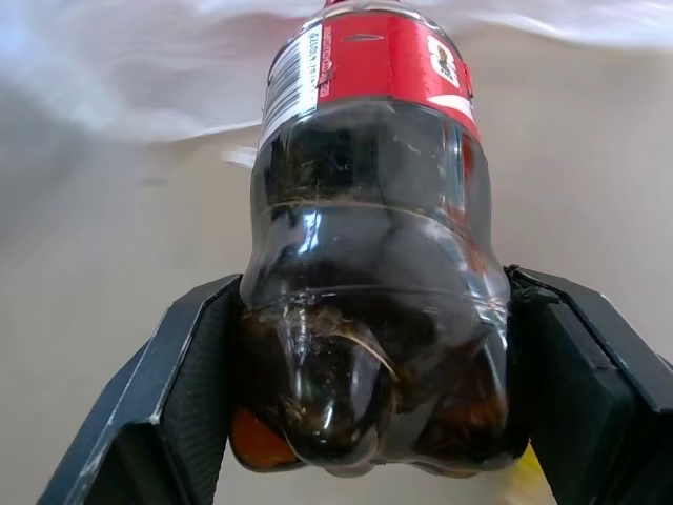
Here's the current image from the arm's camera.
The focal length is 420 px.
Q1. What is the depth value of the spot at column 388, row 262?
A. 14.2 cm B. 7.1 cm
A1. B.

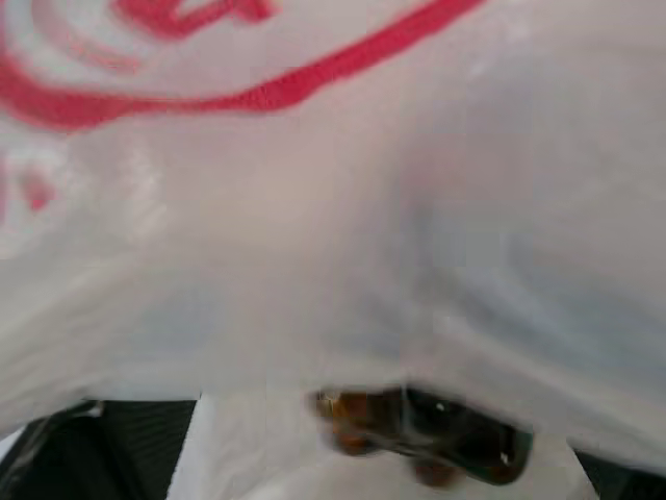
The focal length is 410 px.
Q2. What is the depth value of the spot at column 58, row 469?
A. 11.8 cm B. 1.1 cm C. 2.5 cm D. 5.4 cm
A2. D.

